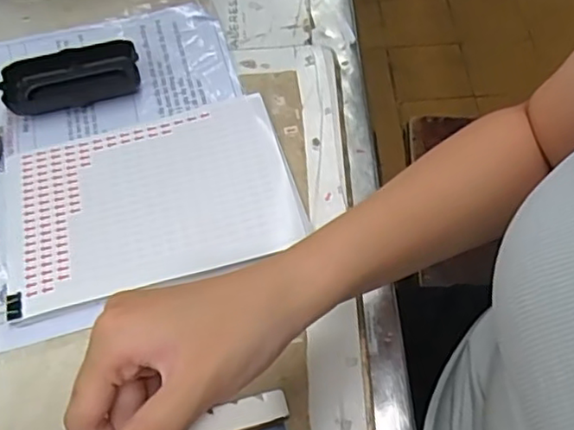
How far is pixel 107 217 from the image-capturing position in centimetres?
46.4

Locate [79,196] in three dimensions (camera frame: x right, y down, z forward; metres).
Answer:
(-0.159, -0.014, 0.476)

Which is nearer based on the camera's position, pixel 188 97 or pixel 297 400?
pixel 297 400

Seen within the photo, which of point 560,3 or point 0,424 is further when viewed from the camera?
point 560,3

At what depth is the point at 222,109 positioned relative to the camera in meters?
0.514

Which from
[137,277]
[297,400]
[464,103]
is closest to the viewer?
[297,400]

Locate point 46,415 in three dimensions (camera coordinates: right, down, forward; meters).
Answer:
(-0.150, 0.126, 0.389)

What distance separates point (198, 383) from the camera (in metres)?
0.256

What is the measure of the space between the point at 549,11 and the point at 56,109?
157.1 centimetres

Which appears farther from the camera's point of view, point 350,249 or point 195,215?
point 195,215

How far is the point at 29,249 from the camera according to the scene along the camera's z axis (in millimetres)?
456

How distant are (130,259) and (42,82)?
0.201 meters

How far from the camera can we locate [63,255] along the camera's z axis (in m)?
0.447

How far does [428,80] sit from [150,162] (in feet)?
4.056

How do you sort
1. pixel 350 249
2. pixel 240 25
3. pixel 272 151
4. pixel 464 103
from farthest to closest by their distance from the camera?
pixel 464 103, pixel 240 25, pixel 272 151, pixel 350 249

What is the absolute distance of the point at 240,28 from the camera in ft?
1.894

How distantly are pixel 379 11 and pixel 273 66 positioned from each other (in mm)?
1331

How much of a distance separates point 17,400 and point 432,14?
63.25 inches

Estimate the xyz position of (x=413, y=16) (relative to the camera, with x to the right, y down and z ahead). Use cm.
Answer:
(36.0, -56.3, 173.2)

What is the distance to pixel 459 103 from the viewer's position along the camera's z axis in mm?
1555

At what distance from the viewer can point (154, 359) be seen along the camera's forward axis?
26.9cm

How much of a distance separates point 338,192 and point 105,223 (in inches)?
6.92

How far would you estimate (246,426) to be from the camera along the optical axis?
26.9 centimetres
